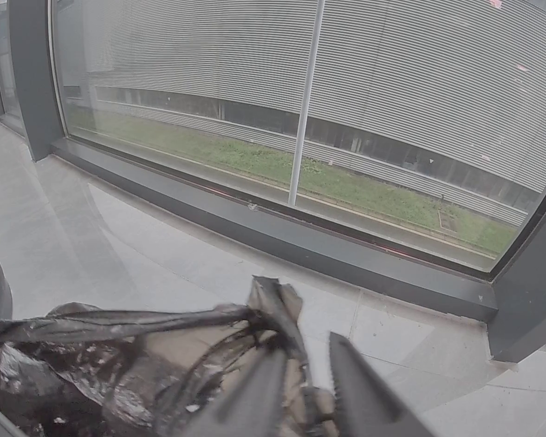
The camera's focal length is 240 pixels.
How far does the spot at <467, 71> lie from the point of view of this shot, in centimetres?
23.0 centimetres

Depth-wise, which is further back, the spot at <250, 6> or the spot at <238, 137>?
The spot at <238, 137>

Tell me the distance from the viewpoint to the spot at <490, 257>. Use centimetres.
33.7 centimetres

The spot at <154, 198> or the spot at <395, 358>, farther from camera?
The spot at <154, 198>

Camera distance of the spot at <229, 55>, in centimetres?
37.5 centimetres

